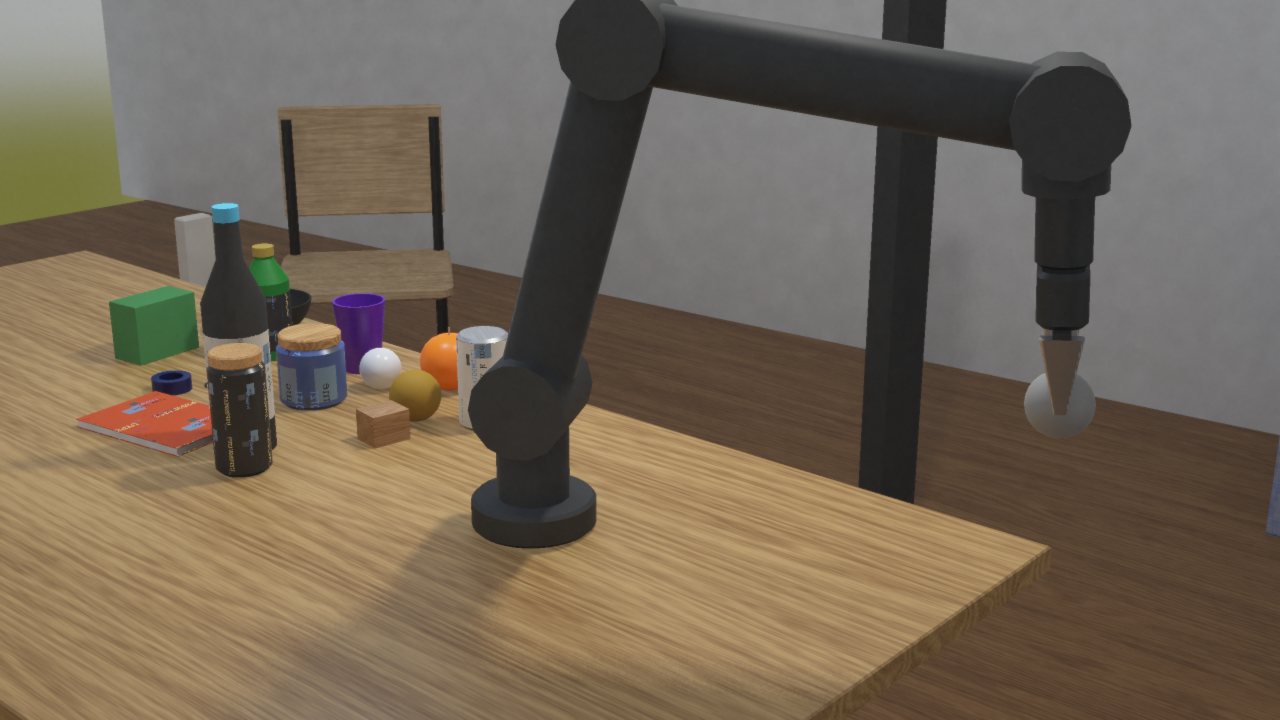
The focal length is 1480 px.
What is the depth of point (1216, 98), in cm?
387.1
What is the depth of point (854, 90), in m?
1.355
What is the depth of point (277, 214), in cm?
627.9
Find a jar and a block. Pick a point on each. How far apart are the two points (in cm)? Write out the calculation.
Jar: pixel (239, 410), depth ≈ 170.3 cm
Block: pixel (383, 424), depth ≈ 182.2 cm
Gap across the image ≈ 14.6 cm
Depth gap = 182.2 - 170.3 = 11.9 cm
Total distance = sqrt(gap across the image^2 + depth gap^2) = sqrt(14.6^2 + 11.9^2) = 18.8 cm
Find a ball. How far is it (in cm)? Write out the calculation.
Location: (416, 394)
Edge pixels: (397, 376), (435, 411)
Apparent size = sqrt((435 - 397)^2 + (411 - 376)^2) = 52 px
Real size ≈ 6.6 cm
Depth = focal length * real size / apparent size = 1480 * 6.6 / 52 = 187.8 cm
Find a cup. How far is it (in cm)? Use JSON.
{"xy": [359, 325], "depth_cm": 206.1}
